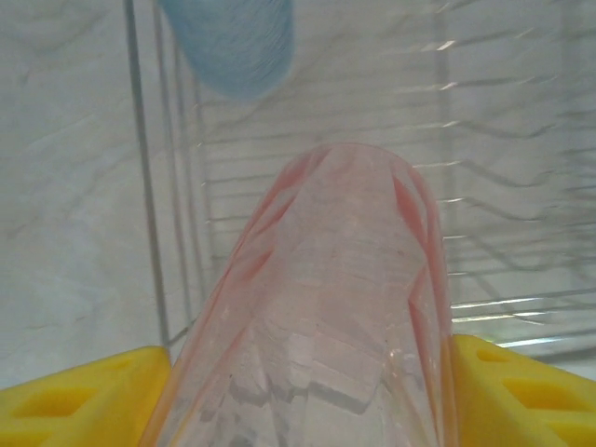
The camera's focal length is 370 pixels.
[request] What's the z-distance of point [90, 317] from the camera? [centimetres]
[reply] around 31 cm
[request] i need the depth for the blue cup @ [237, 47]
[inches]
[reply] around 12 in
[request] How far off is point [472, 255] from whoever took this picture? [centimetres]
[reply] around 32 cm
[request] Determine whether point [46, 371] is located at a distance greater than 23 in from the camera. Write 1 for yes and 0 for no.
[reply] 0
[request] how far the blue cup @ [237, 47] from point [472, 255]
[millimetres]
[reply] around 270 mm
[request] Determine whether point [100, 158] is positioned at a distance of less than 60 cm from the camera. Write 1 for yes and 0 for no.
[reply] 1
